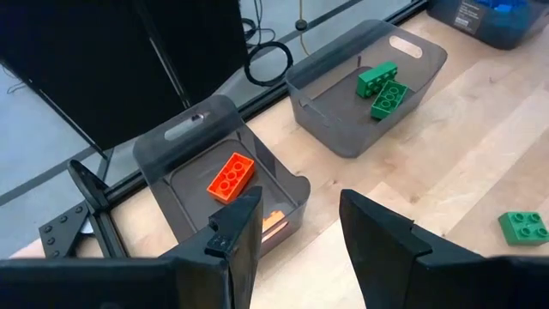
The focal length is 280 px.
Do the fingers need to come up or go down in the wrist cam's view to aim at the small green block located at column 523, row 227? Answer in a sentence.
Head down to aim at the small green block located at column 523, row 227.
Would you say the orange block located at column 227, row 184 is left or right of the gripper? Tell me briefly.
Confirmed: left.
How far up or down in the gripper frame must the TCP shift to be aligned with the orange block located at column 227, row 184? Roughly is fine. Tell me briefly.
Go 10cm down.
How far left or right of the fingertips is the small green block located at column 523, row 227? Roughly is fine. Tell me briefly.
That's 25cm right.
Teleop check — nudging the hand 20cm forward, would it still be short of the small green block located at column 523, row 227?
no
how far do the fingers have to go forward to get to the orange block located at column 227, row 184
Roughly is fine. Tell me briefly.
The orange block located at column 227, row 184 is 22cm ahead.
